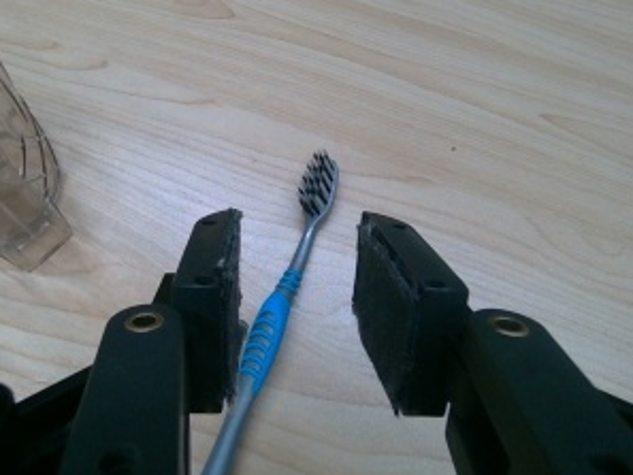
Depth-wise, of the toothbrush @ 280,307 and the spot at pixel 450,399, the nearer is the spot at pixel 450,399.
Between the spot at pixel 429,307 and the spot at pixel 77,344, the more distant from the lens is the spot at pixel 77,344.
Of the spot at pixel 312,35 and the spot at pixel 356,416, the more remote from the camera is the spot at pixel 312,35.
From where the picture was taken, the spot at pixel 60,356 is about 17.1 cm away.
The camera is separated from the spot at pixel 352,431 by 17.3 cm.
A string stretched from the toothbrush @ 280,307 to the spot at pixel 450,399 would measure 10.4 cm.
The actual distance between the spot at pixel 352,431 and the spot at pixel 429,307 is close to 11.4 cm.
